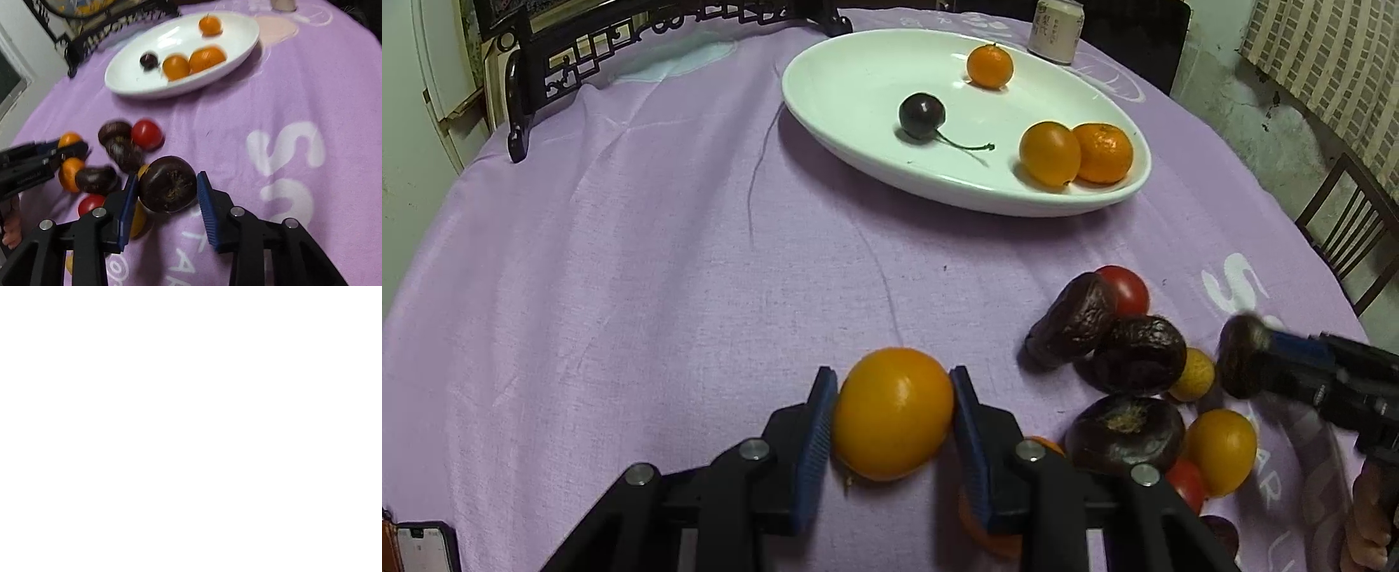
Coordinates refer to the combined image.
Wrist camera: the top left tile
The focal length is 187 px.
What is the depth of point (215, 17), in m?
0.280
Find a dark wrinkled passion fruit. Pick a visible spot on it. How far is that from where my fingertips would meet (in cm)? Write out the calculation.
Where the fingertips would meet: at (170, 181), depth ≈ 12.9 cm
Dark wrinkled passion fruit: at (168, 188), depth ≈ 11.6 cm
Ahead = object depth − fingertip depth = 11.6 − 12.9 = -1.3 cm
Right of the fingertips ≈ -0.2 cm
Down from the fingertips ≈ 0.1 cm
Straight-line distance = √(ahead² + right² + down²) = √((-1.3)² + (-0.2)² + 0.1²) = 1.3 cm
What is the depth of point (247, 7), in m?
0.374
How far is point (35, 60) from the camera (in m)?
1.066
